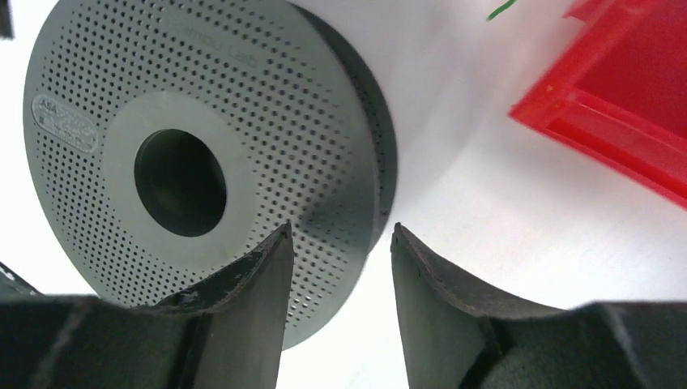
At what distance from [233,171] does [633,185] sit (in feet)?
0.642

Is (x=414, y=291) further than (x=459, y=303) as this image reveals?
Yes

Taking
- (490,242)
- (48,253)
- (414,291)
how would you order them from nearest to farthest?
(414,291) < (490,242) < (48,253)

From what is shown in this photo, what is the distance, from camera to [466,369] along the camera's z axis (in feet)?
0.198

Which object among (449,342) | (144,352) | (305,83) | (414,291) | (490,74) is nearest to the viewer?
(144,352)

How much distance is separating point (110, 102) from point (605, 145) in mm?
228

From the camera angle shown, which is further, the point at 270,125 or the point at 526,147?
the point at 526,147

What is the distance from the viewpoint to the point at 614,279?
187 mm

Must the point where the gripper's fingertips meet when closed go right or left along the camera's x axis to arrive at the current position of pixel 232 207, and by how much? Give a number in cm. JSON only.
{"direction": "left", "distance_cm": 5.2}

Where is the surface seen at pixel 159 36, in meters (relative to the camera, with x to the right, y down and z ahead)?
(-0.080, -0.068, 0.148)

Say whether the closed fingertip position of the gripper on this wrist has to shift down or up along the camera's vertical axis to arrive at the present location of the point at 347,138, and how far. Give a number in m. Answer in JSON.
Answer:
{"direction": "up", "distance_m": 0.040}

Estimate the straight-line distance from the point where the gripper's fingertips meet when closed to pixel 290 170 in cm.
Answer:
3.5

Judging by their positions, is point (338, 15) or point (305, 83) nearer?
point (305, 83)

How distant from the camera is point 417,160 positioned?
20.0 centimetres

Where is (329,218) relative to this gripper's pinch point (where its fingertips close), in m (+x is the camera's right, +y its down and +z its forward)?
(-0.006, -0.007, 0.002)

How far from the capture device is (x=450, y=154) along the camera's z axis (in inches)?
7.65

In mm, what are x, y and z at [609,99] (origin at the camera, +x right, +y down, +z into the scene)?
(103, -37, 135)

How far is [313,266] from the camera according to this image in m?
0.161

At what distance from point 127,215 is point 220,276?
0.408ft

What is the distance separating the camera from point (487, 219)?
19.8 centimetres

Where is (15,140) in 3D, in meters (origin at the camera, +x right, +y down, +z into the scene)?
(-0.274, -0.045, 0.287)

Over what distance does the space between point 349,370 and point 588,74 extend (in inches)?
9.10

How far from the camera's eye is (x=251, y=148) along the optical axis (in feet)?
0.502

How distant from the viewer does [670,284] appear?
0.592 feet

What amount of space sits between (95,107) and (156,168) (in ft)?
0.133

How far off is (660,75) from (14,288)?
1.703ft

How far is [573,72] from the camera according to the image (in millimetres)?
120
